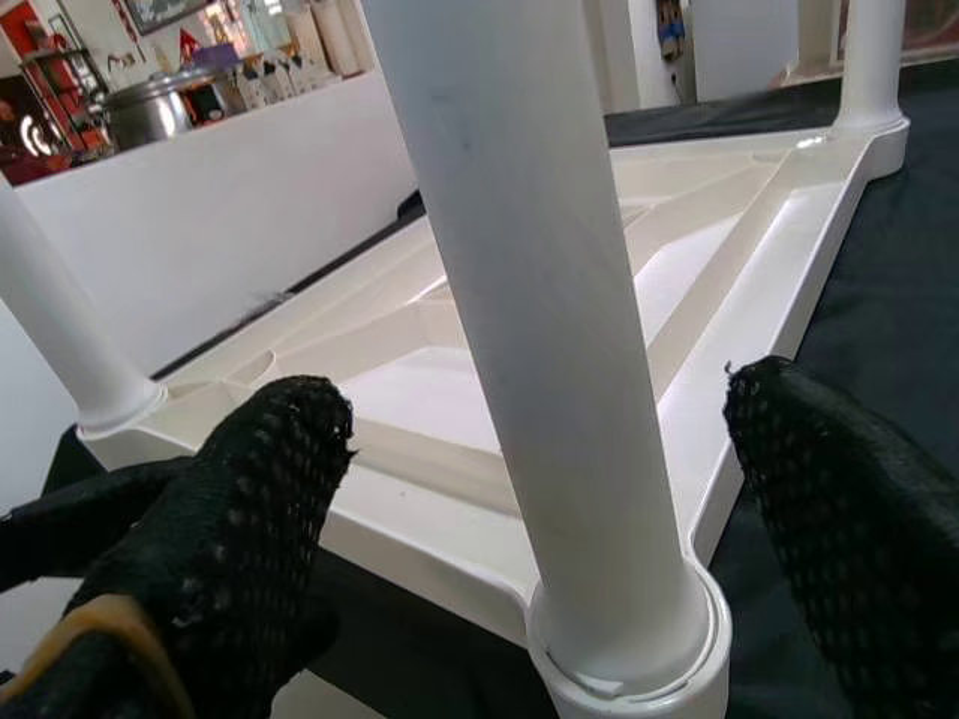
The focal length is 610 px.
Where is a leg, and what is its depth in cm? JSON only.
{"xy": [525, 301], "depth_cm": 10.1}
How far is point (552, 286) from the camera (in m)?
0.099
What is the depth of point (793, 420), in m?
0.081
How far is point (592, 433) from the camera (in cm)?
11.0
